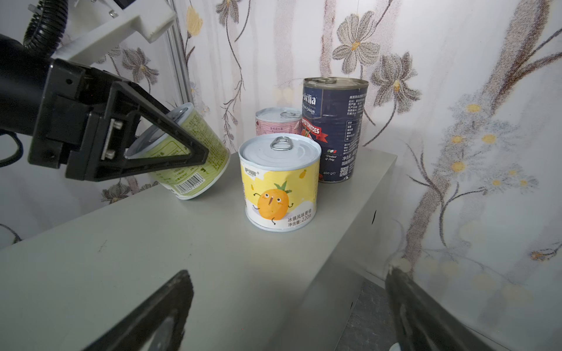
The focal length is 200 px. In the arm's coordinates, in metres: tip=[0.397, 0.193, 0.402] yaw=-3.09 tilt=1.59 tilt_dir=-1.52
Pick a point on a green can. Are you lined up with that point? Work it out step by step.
Green can: at (209, 134)
Spot straight below the gripper: (286, 338)
Error right in the image ≈ -0.081 m
Error up in the image ≈ 0.142 m
Image right, in the arm's axes = (cos(yaw), sin(yaw)) = (cos(-3.09), sin(-3.09)) = (-0.999, -0.052)
Image up, in the arm's axes = (-sin(yaw), cos(yaw)) = (0.052, -0.999)
Move = error right × image right + error up × image up = -0.081 × (-0.999, -0.052) + 0.142 × (0.052, -0.999) = (0.088, -0.138) m
Goal = tip + move = (0.397, 0.193) + (0.088, -0.138) = (0.485, 0.055) m
Length of the move = √(0.088² + (-0.138)²) = 0.164 m
Lined up (within 0.02 m)? 0.164 ≥ 0.02, so no
